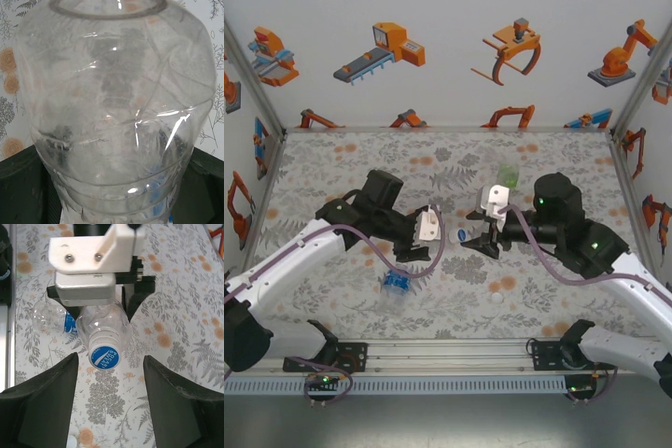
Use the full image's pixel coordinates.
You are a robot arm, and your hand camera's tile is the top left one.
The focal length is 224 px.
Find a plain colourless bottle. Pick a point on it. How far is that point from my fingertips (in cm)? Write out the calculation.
Where the fingertips would meet: pixel (114, 131), depth: about 14.9 cm
Plain colourless bottle: pixel (115, 96), depth: about 32.4 cm
Ahead = object depth - fingertip depth = 32.4 - 14.9 = 17.5 cm
Right of the fingertips: about 0.2 cm
Down from the fingertips: about -2.7 cm
Total distance = sqrt(ahead^2 + right^2 + down^2) = sqrt(17.5^2 + 0.2^2 + (-2.7)^2) = 17.7 cm
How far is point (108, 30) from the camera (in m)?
0.324
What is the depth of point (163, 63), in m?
0.308
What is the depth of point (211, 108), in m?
0.299
